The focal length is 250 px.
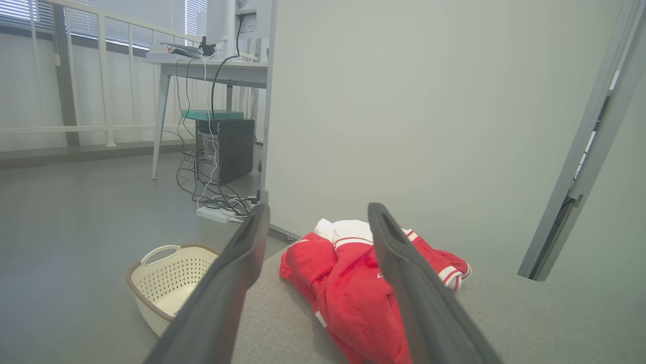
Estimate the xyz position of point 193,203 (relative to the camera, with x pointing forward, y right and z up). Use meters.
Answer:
(1.466, -0.766, -0.062)

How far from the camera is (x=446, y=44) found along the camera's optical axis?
2.178 ft

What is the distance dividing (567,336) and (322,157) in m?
0.78

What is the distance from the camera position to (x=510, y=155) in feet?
2.17

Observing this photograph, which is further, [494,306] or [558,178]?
[558,178]

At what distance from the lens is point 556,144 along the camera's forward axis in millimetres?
608

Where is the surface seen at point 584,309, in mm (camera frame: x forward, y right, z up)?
(348, 395, -175)

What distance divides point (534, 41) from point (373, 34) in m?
0.42

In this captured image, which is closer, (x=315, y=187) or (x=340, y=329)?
(x=340, y=329)

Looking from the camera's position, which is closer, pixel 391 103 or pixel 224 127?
pixel 391 103

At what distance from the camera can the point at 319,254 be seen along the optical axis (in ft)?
1.01

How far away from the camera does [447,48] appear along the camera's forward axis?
66.6 centimetres

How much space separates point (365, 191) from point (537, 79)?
55.8 cm

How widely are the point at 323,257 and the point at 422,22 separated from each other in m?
0.72

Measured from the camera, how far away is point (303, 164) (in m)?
0.99

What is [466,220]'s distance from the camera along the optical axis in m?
0.76

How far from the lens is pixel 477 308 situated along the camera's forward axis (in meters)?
0.33
